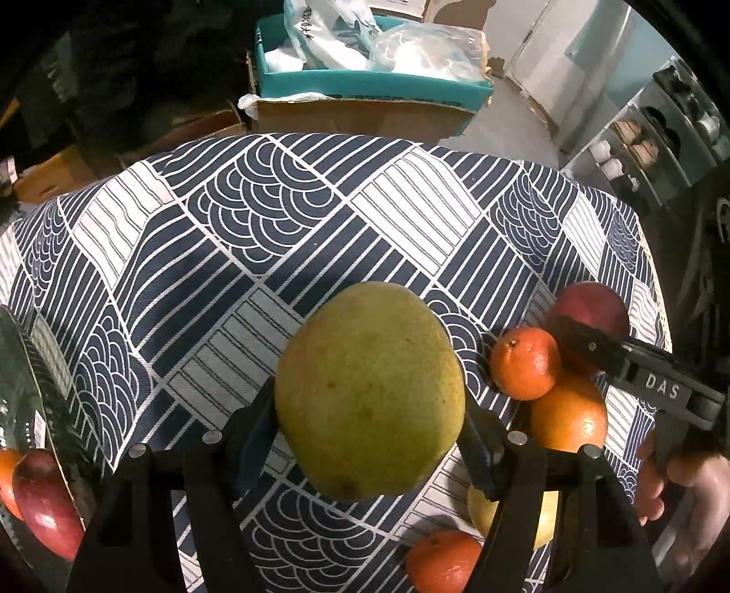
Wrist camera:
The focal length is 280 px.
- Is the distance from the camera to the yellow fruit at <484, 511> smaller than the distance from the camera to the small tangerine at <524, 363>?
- Yes
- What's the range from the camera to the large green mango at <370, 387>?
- 7.3 centimetres
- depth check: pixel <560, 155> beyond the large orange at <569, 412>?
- Yes
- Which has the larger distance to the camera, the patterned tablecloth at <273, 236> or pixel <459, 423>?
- The patterned tablecloth at <273, 236>
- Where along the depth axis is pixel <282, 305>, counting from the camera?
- 14.1 centimetres
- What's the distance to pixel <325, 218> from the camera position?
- 15.7 centimetres
